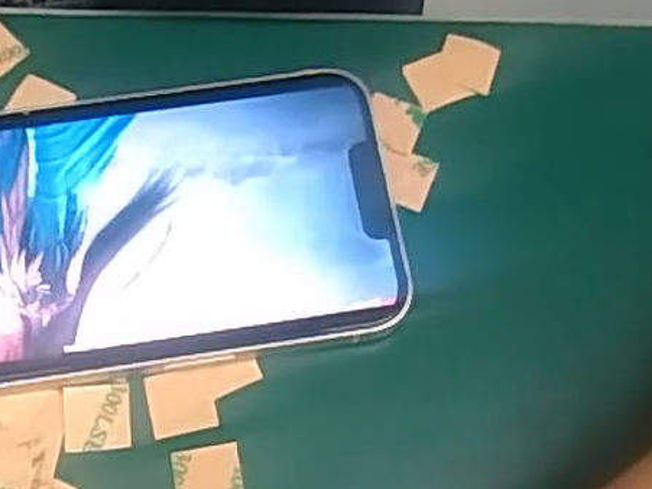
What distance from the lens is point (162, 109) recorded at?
0.780ft

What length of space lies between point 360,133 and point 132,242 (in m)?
0.063

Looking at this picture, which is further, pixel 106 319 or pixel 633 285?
pixel 633 285

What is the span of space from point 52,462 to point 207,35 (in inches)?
5.23

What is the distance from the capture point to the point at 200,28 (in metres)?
0.278

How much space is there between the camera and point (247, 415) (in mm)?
219

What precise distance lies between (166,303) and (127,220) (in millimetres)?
23

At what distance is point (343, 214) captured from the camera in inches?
9.05

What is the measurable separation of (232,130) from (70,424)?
0.081 m

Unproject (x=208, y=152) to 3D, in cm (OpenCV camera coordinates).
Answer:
(-2.9, -2.3, 23.3)

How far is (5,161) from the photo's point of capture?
0.229m

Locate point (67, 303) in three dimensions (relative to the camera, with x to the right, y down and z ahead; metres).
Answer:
(-0.060, 0.014, 0.217)

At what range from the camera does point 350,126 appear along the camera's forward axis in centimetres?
23.9

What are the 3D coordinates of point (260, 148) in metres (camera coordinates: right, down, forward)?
(-0.016, -0.024, 0.235)

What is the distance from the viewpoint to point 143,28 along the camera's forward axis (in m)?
0.281

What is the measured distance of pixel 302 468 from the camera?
8.45 inches

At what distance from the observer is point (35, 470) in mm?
209

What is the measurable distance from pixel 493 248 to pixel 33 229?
120 mm

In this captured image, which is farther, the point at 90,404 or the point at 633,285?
the point at 633,285
